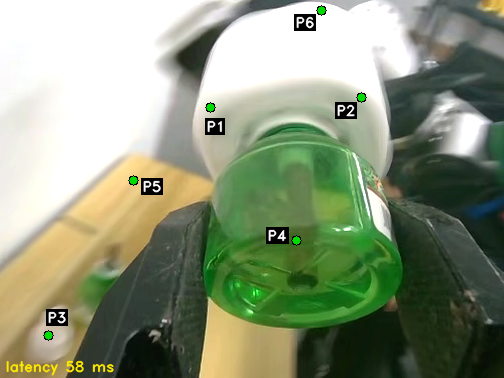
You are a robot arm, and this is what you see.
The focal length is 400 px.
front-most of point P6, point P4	Point P4
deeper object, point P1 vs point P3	Point P3
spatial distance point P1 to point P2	37 millimeters
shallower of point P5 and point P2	Point P2
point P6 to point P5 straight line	510 millimeters
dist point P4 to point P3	322 millimeters
